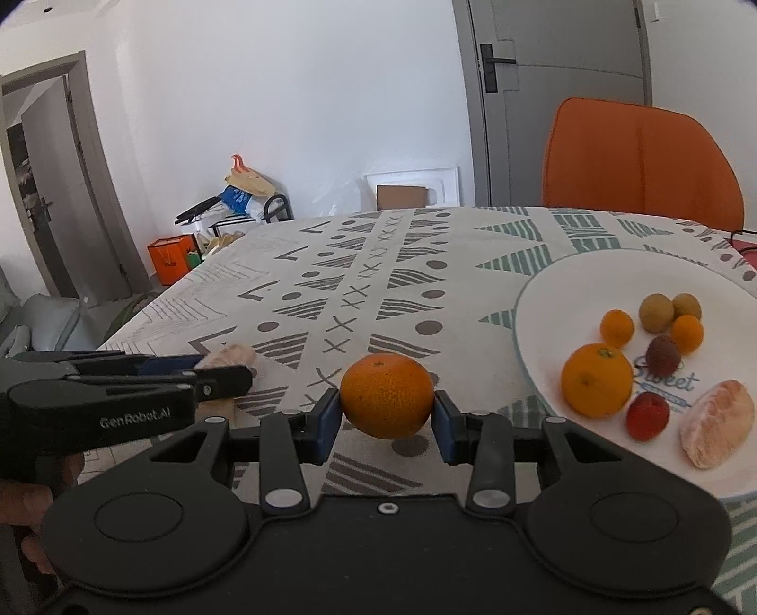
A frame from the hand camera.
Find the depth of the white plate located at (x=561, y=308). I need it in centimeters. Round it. 20
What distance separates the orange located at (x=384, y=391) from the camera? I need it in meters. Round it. 0.12
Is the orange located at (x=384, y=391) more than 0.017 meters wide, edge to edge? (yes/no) Yes
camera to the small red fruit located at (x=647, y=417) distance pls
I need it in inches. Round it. 5
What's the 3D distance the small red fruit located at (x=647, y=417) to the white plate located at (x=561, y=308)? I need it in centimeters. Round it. 9
